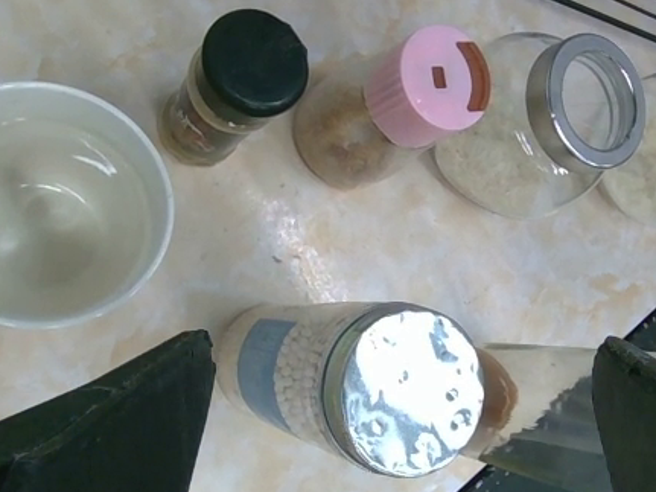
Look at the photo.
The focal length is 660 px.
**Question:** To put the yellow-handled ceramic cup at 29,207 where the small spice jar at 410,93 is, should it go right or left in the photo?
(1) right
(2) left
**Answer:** (1)

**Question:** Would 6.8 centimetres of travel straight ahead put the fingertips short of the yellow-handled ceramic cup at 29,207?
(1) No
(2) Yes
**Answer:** (2)

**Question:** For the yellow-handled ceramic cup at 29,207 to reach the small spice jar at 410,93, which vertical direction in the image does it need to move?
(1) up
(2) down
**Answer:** (1)

